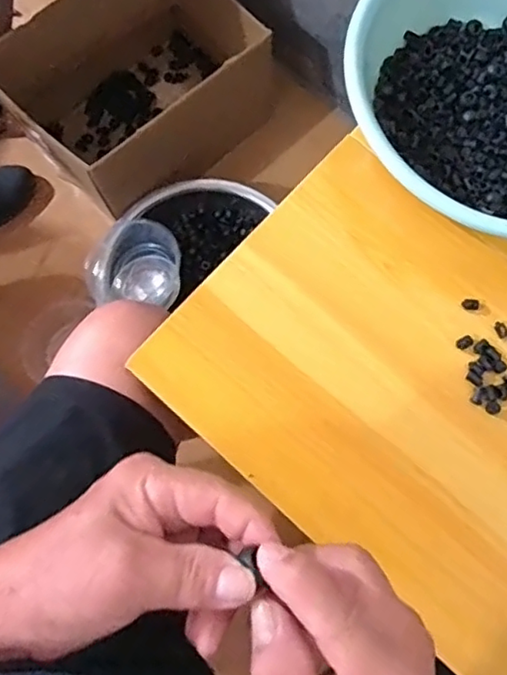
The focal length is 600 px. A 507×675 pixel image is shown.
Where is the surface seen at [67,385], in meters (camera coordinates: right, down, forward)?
(-0.151, 0.035, 0.535)

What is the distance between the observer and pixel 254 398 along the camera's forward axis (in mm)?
514

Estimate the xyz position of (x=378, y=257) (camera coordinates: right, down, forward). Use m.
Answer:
(0.117, -0.076, 0.541)

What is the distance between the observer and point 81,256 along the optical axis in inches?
43.78

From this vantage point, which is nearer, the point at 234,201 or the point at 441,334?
the point at 441,334

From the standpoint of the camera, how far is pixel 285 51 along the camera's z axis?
103.2cm

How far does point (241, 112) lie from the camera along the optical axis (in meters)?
1.074

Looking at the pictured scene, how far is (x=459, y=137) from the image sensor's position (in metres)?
0.537

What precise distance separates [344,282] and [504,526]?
0.241 metres

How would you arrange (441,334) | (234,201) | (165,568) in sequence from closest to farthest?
1. (165,568)
2. (441,334)
3. (234,201)

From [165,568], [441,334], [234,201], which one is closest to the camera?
[165,568]

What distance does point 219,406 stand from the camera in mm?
517

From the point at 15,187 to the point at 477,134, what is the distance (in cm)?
84.5

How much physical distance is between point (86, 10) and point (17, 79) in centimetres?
16.5

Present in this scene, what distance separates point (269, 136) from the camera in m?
1.120

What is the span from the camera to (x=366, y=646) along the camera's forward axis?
0.262 m

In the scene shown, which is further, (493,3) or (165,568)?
(493,3)

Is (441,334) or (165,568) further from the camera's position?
(441,334)

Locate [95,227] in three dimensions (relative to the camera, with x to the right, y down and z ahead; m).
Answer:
(-0.279, -0.207, 1.110)

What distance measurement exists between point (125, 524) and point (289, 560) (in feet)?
0.245

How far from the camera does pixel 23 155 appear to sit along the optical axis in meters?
1.087

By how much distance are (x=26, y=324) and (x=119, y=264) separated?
0.751ft

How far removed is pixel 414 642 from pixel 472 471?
0.818ft
